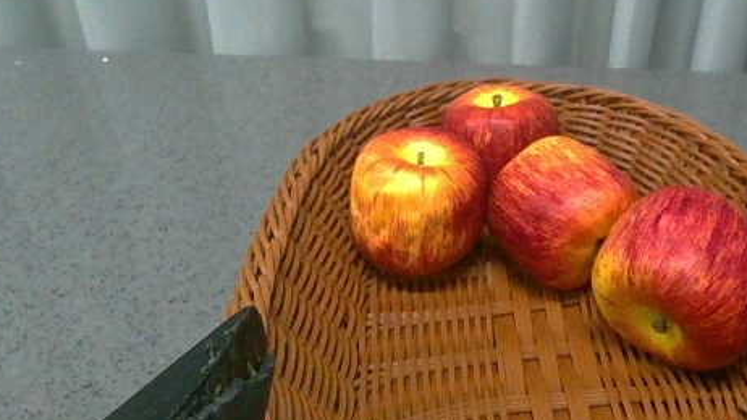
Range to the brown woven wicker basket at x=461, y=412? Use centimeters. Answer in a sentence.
In this image, the depth of the brown woven wicker basket is roughly 25.4 centimeters.
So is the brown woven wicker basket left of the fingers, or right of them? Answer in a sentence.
In this image, the brown woven wicker basket sits on the gripper's left.
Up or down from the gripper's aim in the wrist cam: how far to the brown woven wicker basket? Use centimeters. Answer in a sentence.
Measured in the wrist cam image, the brown woven wicker basket's vertical distance from the end effector's aim line is 13.7 centimeters down.
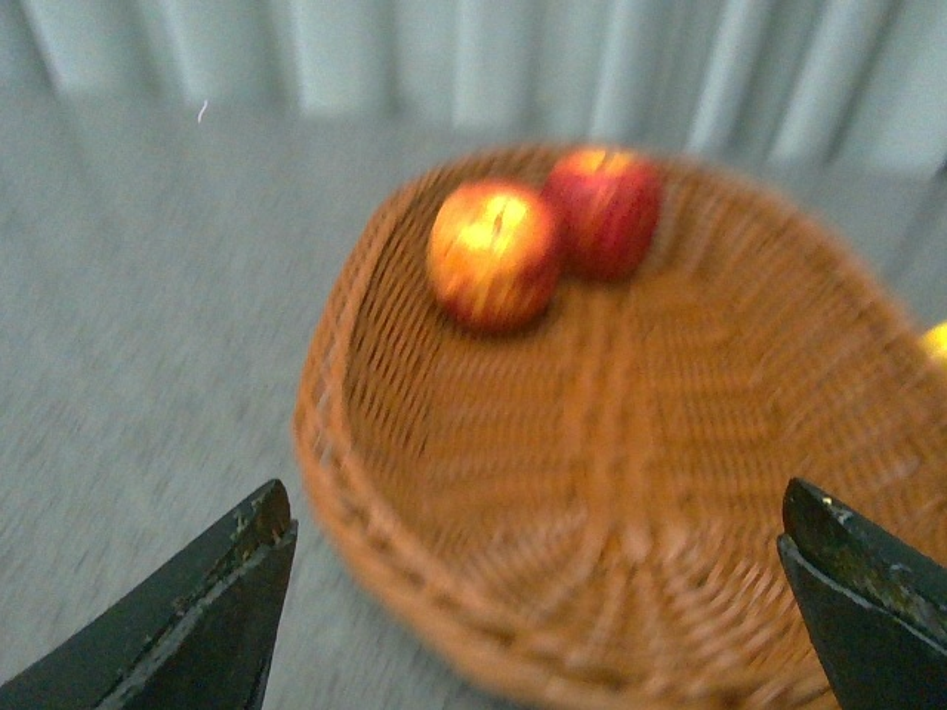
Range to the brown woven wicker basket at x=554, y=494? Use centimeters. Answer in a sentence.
In this image, the depth of the brown woven wicker basket is roughly 23.3 centimeters.
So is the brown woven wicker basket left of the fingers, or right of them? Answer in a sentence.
In this image, the brown woven wicker basket sits on the gripper's right.
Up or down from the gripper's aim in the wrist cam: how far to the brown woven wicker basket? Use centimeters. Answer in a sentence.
Measured in the wrist cam image, the brown woven wicker basket's vertical distance from the end effector's aim line is 9.2 centimeters down.
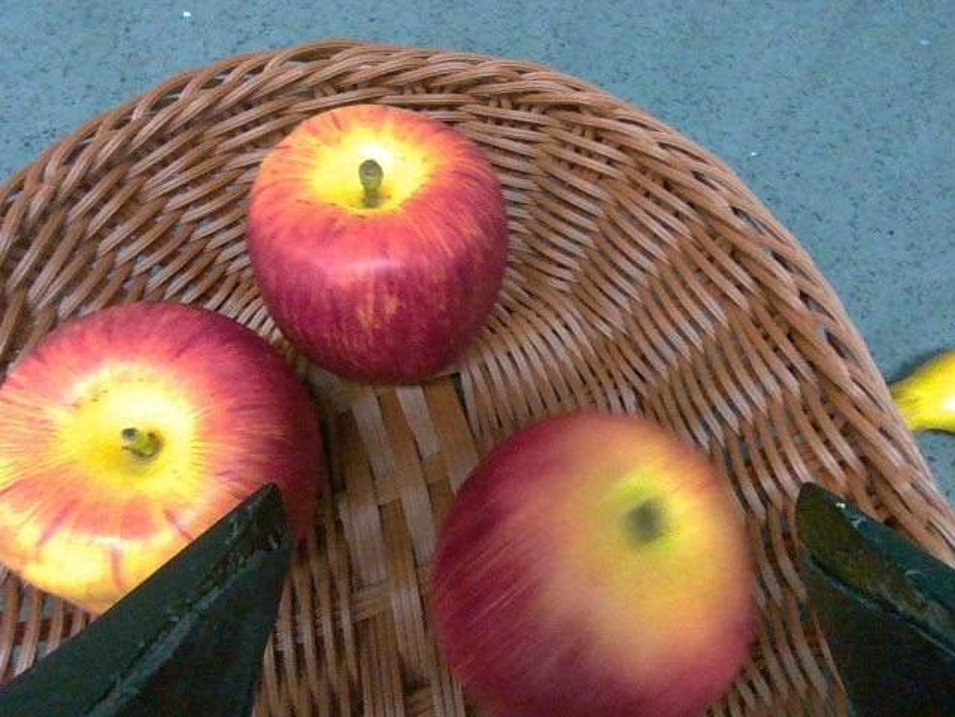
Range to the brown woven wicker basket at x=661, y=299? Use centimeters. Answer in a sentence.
In this image, the depth of the brown woven wicker basket is roughly 19.3 centimeters.
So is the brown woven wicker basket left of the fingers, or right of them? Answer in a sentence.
In this image, the brown woven wicker basket sits on the gripper's right.
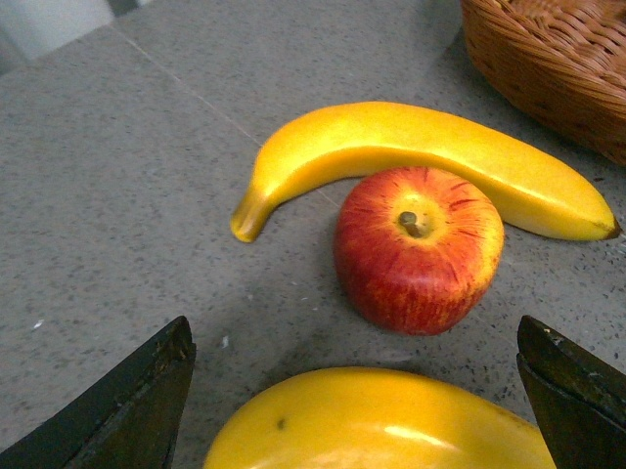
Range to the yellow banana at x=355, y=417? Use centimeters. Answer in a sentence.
In this image, the depth of the yellow banana at x=355, y=417 is roughly 13.7 centimeters.
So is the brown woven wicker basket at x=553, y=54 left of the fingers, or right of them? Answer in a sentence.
In this image, the brown woven wicker basket sits on the gripper's right.
